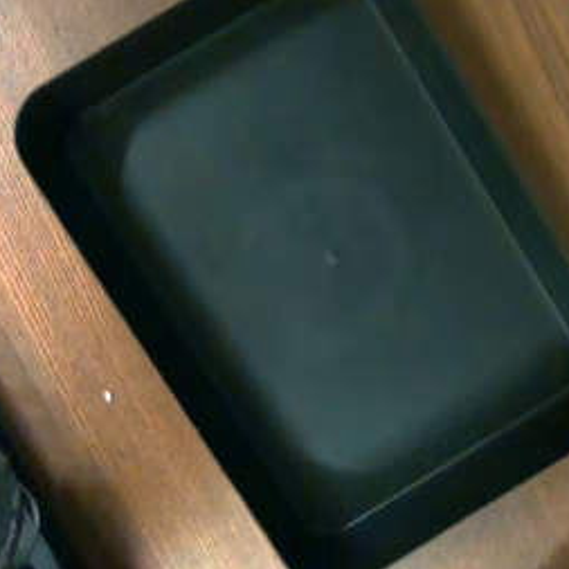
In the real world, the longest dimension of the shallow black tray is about 28.1 centimetres.
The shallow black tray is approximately 19.7 centimetres in width.
